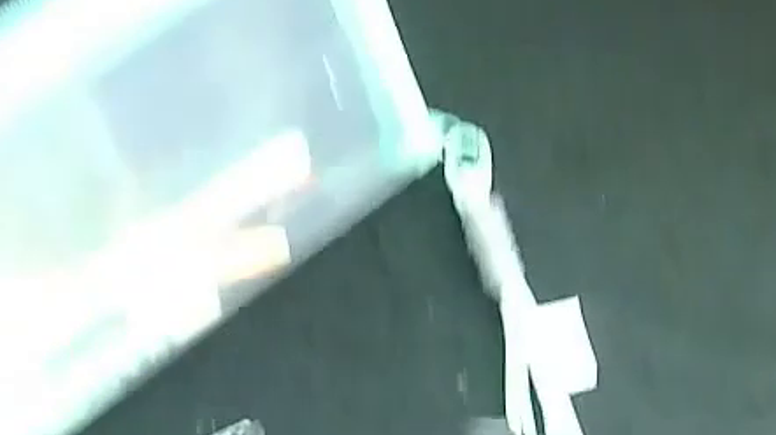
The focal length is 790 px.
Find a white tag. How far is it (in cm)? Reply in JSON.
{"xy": [562, 342], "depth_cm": 33.4}
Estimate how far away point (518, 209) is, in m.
0.35
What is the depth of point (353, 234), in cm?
35.9
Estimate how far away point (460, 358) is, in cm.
34.0
